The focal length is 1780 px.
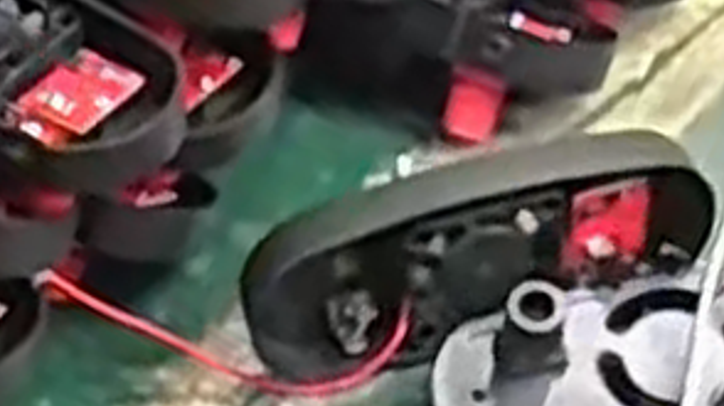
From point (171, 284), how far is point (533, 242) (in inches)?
3.86

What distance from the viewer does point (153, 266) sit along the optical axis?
473 mm

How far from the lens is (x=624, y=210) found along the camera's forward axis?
447mm

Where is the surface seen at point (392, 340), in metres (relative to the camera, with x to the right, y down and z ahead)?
(0.008, 0.034, 0.443)

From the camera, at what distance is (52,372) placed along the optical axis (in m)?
0.449

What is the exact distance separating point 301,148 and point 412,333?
8.0cm

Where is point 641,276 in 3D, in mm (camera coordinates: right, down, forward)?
(68, 18, 437)

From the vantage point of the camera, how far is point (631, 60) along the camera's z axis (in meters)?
0.520

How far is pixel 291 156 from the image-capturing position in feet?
1.630

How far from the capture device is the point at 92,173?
40.4cm

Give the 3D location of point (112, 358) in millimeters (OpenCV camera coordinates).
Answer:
(-64, 40, 453)

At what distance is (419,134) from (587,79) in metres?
0.050

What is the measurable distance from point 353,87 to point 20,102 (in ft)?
0.425

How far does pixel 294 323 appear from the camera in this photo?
444mm

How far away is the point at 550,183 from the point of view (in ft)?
1.392

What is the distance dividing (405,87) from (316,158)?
0.034 metres

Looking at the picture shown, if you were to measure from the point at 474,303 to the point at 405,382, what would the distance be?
0.026 m

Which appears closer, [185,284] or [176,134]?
[176,134]

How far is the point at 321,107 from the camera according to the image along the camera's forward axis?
0.512m
